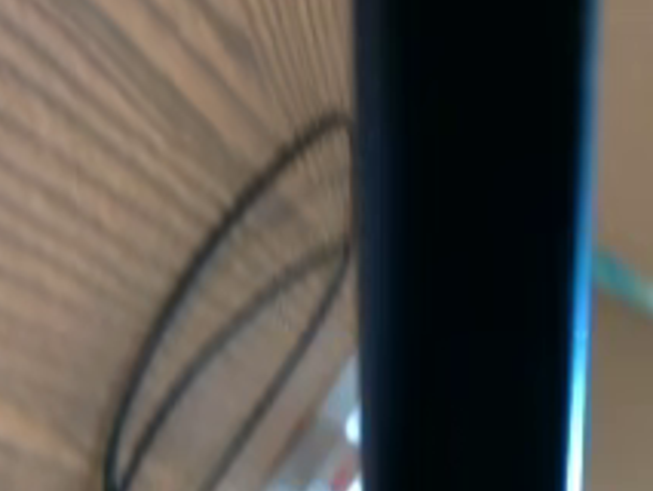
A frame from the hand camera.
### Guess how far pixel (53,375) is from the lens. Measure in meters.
0.296 meters

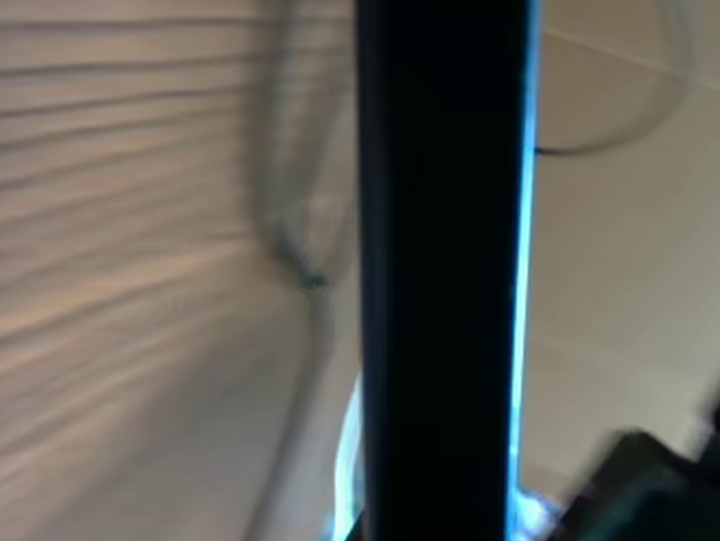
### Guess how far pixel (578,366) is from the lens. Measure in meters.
0.941 meters

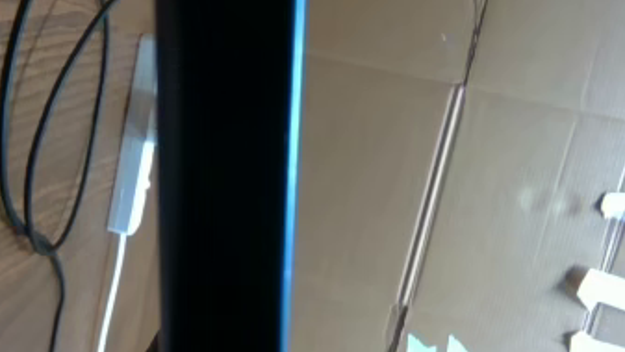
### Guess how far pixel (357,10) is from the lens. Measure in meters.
0.984 meters

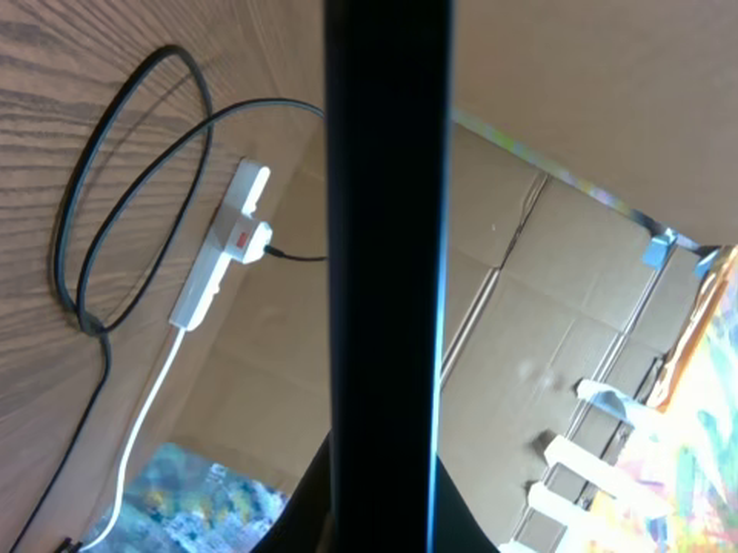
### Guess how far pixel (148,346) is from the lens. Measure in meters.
0.536 meters

